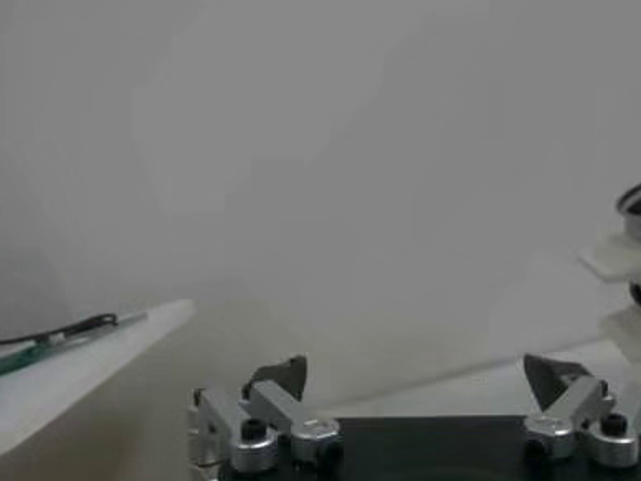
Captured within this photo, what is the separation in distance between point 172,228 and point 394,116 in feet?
1.08

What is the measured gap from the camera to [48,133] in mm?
765

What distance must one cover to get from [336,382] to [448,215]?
277 mm

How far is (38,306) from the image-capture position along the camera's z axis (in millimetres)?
815

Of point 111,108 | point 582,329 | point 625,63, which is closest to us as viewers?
point 625,63

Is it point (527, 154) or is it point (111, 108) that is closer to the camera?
point (527, 154)

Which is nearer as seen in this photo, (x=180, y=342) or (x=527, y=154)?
(x=527, y=154)

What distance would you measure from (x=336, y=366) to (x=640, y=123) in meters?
0.50

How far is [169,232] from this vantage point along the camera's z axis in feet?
2.48

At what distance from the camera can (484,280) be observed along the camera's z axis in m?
0.69

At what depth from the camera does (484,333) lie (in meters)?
0.70

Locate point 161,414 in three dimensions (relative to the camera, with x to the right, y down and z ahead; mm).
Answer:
(-225, 248, 810)

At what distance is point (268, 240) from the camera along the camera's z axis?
2.408ft

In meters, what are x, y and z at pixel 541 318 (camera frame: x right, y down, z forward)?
(0.291, 0.103, 0.687)

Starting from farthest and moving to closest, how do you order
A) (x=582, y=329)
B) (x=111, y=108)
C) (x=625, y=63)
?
1. (x=111, y=108)
2. (x=582, y=329)
3. (x=625, y=63)

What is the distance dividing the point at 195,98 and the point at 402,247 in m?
0.33

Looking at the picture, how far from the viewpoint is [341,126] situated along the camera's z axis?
68.9cm

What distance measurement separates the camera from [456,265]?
69.4 centimetres

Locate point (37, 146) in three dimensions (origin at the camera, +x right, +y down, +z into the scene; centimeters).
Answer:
(-37.4, -12.6, 77.2)

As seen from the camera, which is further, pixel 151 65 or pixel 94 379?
pixel 151 65

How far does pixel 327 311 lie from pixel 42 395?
374mm

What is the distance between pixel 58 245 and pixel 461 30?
0.61 m

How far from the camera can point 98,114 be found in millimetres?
748
